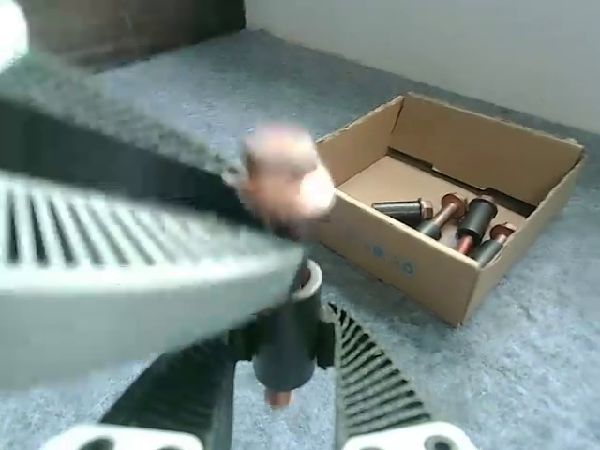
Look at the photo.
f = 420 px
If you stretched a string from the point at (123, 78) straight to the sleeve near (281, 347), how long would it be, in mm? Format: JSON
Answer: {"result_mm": 579}
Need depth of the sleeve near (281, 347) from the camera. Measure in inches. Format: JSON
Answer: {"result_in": 4.3}
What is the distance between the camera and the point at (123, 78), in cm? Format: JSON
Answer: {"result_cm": 57.9}
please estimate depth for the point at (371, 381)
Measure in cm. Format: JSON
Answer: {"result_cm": 9.0}
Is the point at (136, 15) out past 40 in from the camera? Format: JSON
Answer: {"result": false}
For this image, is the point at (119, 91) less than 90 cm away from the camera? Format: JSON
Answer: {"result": true}
